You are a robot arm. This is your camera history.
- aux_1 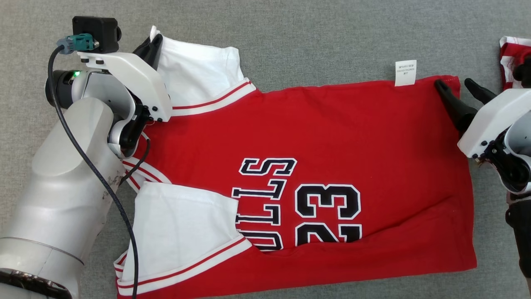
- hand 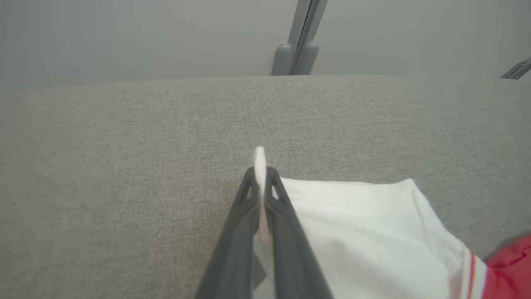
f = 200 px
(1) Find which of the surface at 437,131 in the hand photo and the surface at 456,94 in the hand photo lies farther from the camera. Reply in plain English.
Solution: I'd go with the surface at 456,94 in the hand photo.
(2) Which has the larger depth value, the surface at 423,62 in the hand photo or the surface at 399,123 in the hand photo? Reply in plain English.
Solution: The surface at 423,62 in the hand photo, by depth.
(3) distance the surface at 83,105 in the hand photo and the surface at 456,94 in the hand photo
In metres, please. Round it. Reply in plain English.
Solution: 0.42 meters
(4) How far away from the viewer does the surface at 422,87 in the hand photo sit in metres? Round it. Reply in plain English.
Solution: About 0.26 meters.
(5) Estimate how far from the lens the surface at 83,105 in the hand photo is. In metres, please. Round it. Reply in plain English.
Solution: It's roughly 0.17 meters from the lens.
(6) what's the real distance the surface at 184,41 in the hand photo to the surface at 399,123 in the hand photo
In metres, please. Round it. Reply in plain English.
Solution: Just about 0.40 meters.
